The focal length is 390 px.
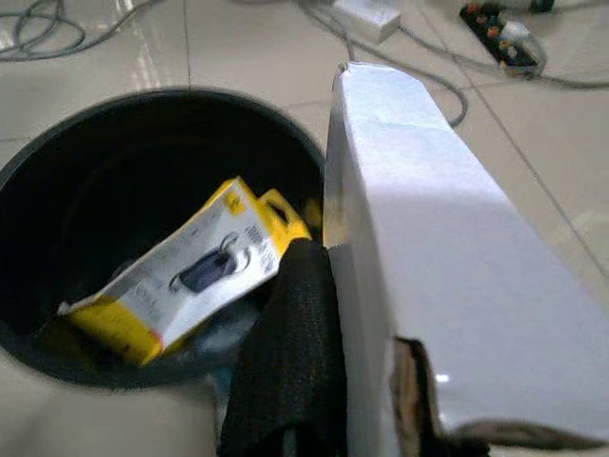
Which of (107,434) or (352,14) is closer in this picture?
(107,434)

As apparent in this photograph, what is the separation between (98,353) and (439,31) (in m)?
0.894

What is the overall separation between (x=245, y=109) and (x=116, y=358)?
0.252m

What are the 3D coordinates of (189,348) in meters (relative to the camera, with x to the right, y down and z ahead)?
(-0.115, 0.125, 0.389)

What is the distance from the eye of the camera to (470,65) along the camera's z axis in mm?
788

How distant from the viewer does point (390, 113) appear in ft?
0.265

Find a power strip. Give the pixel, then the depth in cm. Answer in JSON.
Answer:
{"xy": [367, 14], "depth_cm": 81.5}

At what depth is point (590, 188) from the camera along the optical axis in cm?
62.8

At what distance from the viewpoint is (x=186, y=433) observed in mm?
419

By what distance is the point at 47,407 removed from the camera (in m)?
0.429

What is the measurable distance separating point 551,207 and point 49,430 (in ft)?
2.440

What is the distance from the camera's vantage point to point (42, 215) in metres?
0.312

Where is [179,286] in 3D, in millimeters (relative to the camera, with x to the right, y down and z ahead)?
(-117, 57, 362)

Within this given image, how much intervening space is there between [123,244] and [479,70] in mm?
746

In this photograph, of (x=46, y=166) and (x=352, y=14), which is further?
(x=352, y=14)

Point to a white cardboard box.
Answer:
(427, 257)

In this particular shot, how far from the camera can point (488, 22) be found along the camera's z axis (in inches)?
32.99

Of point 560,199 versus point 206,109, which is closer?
point 206,109

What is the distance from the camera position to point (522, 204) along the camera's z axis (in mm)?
610
